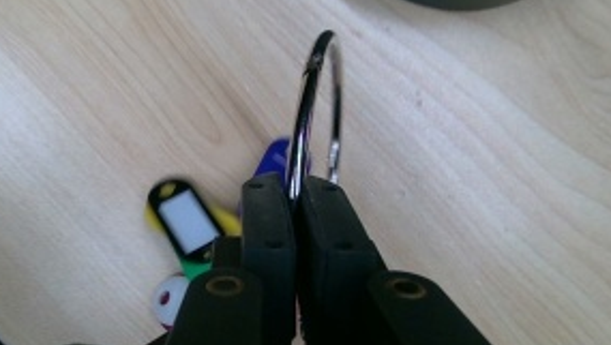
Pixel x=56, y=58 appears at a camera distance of 19.0 centimetres.
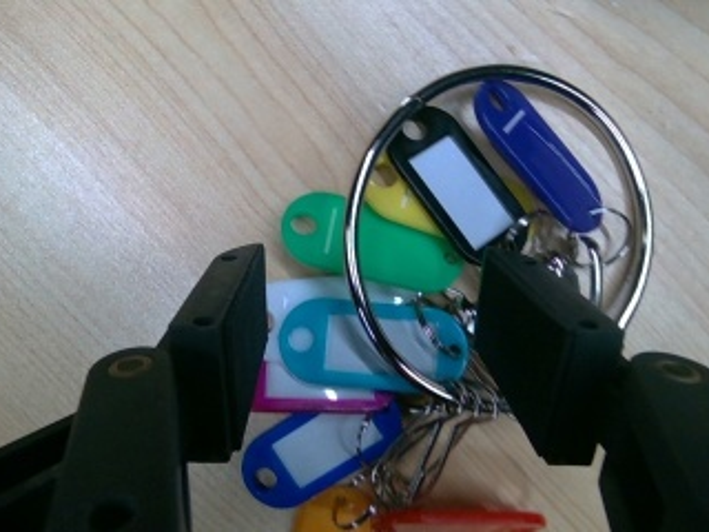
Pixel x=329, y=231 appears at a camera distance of 12.3 centimetres.
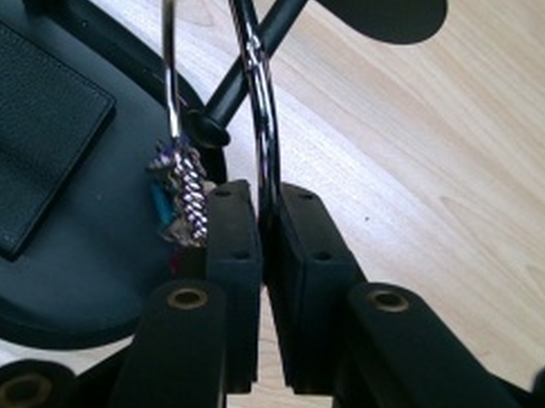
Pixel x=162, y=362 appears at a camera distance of 6.0 centimetres.
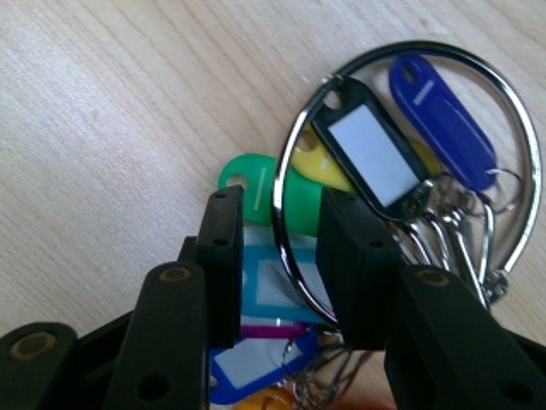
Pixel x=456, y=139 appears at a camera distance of 11.0 centimetres.
